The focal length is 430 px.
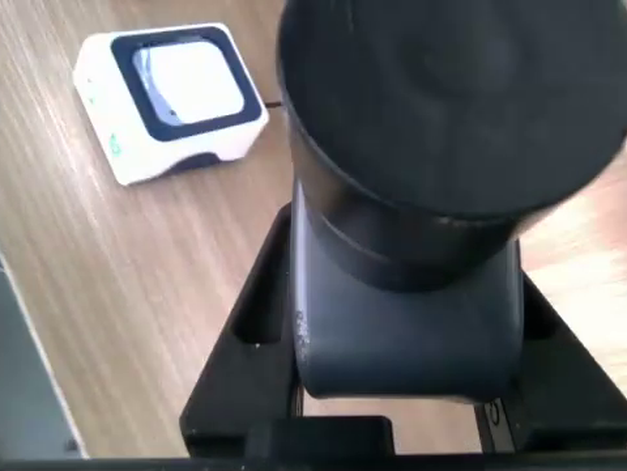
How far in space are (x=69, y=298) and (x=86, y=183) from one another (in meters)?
0.086

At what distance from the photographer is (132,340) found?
308 millimetres

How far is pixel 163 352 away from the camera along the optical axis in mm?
315

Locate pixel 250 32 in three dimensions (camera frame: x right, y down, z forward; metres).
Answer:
(-0.062, -0.203, 0.426)

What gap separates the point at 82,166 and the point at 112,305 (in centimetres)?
10.8

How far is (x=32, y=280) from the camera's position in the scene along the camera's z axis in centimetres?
29.1

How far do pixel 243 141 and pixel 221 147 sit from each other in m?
0.023

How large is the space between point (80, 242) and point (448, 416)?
14.34 inches

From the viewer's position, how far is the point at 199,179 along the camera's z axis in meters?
0.365

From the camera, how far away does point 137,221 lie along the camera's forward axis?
13.17 inches

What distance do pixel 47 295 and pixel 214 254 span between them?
117 mm

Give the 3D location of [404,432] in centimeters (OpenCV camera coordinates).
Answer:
(8.6, 18.5, 39.4)

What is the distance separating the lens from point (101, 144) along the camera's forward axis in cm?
34.0

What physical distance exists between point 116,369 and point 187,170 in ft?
0.533

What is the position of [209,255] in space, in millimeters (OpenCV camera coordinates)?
(-83, 16, 351)

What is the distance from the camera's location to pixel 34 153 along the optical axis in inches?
12.41

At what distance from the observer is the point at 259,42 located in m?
0.428

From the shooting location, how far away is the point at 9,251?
29.0 cm
